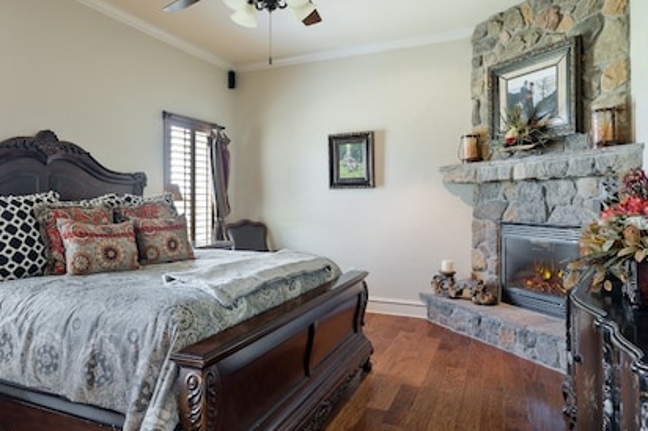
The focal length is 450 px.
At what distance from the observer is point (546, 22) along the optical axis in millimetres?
3928

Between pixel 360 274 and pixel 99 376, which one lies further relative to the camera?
pixel 360 274

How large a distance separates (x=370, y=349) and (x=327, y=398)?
2.60 ft

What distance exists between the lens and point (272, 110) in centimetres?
548

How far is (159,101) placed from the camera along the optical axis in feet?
14.2

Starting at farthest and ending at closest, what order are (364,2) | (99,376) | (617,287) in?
(364,2)
(617,287)
(99,376)

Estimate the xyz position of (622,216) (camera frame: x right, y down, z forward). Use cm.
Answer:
(109, 0, 182)

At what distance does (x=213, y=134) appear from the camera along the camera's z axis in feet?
16.6

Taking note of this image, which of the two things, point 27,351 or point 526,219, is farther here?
point 526,219

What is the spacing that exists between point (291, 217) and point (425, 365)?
252 centimetres

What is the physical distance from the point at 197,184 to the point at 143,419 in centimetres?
370

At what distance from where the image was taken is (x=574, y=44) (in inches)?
145

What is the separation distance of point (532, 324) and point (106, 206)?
336 cm

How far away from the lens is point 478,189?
4.60m

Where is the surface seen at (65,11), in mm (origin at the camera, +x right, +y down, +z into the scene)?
(-2086, -1641, 3284)

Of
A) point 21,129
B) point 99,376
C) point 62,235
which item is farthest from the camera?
point 21,129

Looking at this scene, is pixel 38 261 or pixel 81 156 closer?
pixel 38 261

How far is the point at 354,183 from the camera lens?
5114 mm

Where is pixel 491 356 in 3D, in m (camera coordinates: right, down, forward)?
(1.30, 1.11, 3.80)

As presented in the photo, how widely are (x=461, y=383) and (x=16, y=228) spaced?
2997 millimetres

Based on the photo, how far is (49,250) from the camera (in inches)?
94.8

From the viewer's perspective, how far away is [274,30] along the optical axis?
4.41 m

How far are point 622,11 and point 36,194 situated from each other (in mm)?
4326
